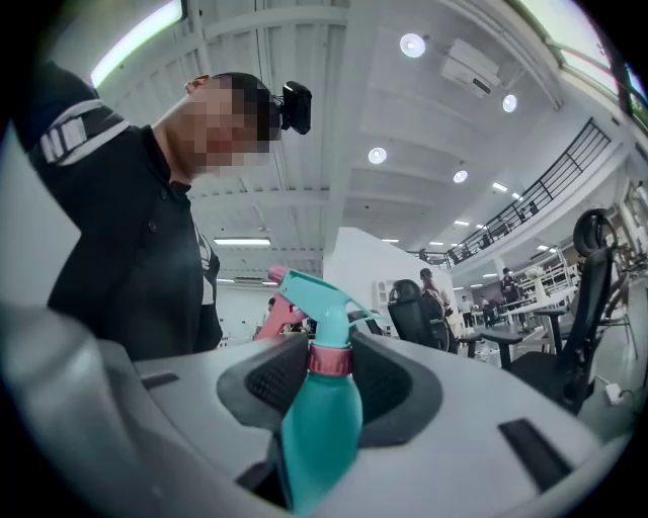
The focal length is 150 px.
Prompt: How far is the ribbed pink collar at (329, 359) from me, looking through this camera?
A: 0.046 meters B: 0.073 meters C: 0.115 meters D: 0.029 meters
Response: B

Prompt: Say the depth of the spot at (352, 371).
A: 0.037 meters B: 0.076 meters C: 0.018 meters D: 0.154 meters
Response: B

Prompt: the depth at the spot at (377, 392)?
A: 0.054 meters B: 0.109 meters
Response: A

